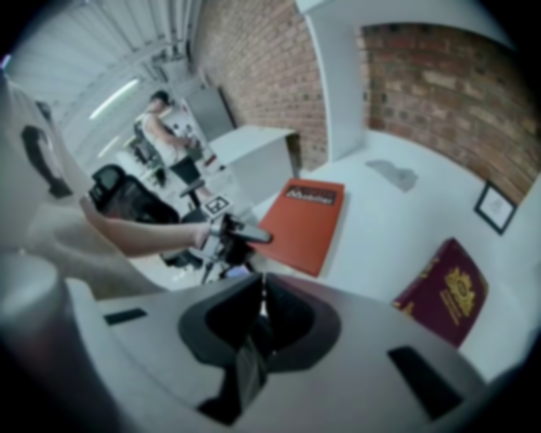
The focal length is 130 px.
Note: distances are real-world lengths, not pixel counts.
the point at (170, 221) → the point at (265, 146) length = 0.95 m
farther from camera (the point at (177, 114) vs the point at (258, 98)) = the point at (177, 114)
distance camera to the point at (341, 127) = 0.39 m
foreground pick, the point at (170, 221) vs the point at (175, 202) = the point at (170, 221)
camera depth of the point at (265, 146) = 0.89 m
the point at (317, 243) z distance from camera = 0.26 m
